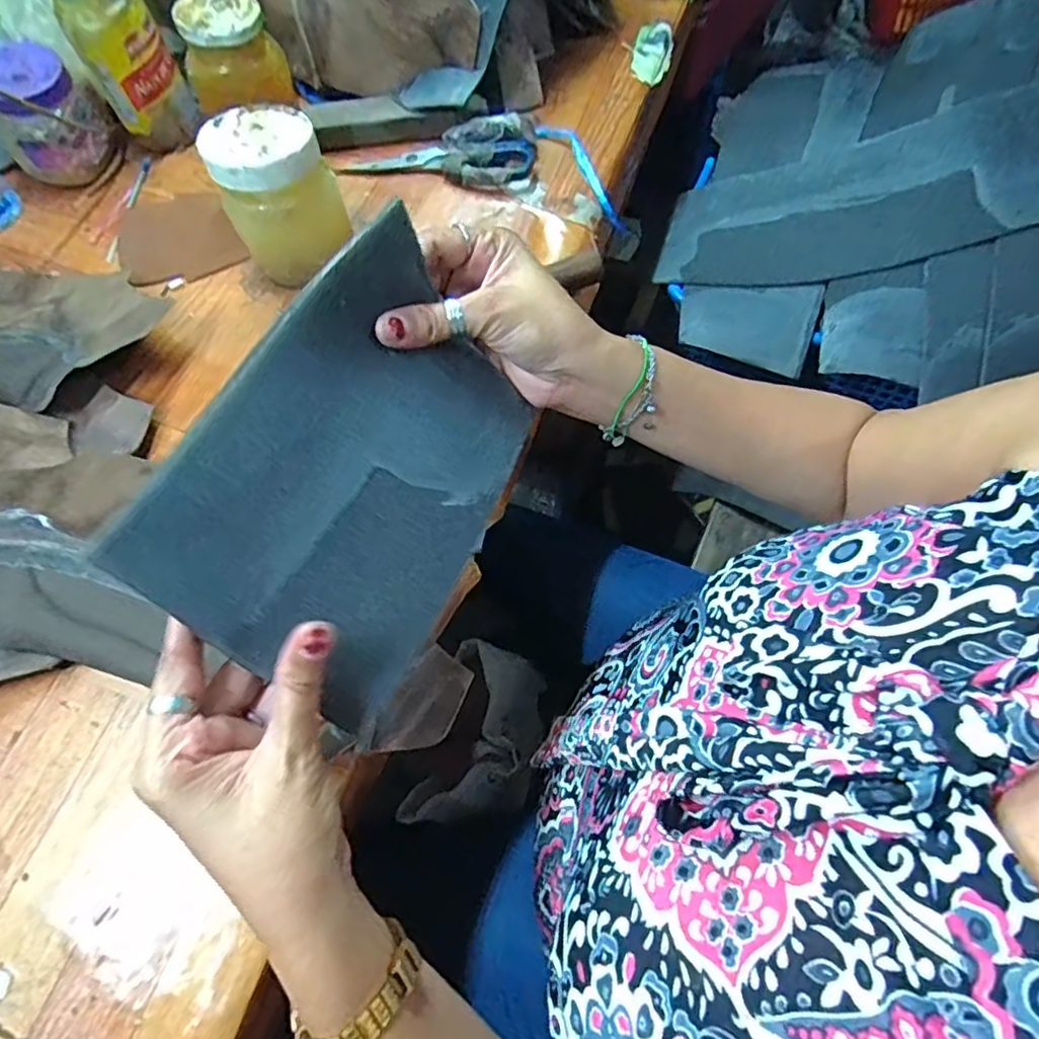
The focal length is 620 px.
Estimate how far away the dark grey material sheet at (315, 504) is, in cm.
29.1
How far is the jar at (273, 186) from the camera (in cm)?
48.2
